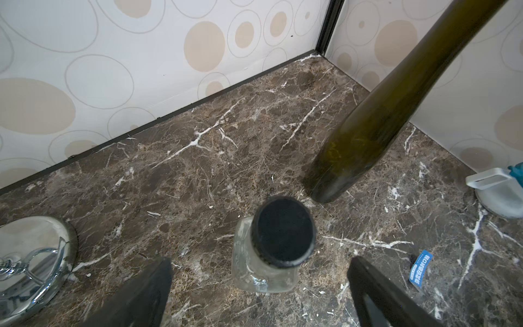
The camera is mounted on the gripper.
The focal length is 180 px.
The green bottle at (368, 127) is located 19.1 centimetres from the end effector's fingertips.
From the end effector fingertips to the blue label it is 38.3 centimetres.
